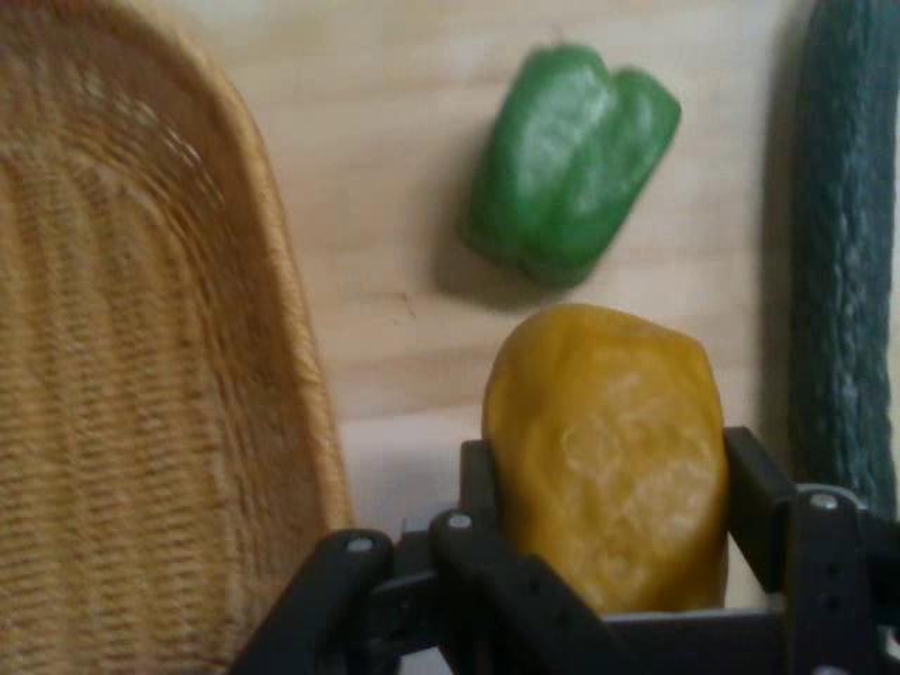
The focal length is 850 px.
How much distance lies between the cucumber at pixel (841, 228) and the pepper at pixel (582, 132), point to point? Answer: 10.5 cm.
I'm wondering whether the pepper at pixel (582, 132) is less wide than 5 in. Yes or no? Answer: Yes.
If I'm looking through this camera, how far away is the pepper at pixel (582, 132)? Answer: 30.1 cm.
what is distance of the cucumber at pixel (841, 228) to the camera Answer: 32.0 cm.
